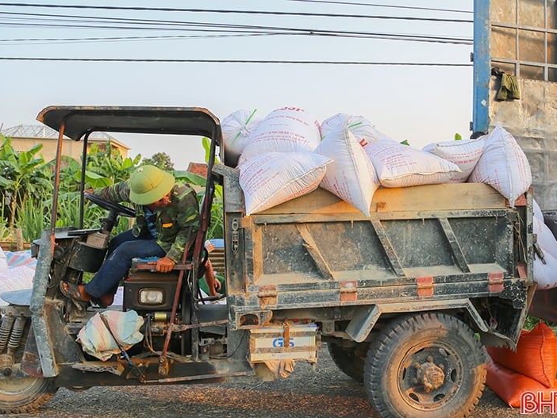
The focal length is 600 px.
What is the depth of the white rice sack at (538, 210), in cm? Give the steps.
Edges: (533, 199), (543, 222)
Physical span ≈ 20.7 cm
Span in the image = √((543 - 533)² + (222 - 199)²) = 25 px
Depth = focal length · physical span / span in the image = 600 · 20.7 / 25 = 496.8 cm
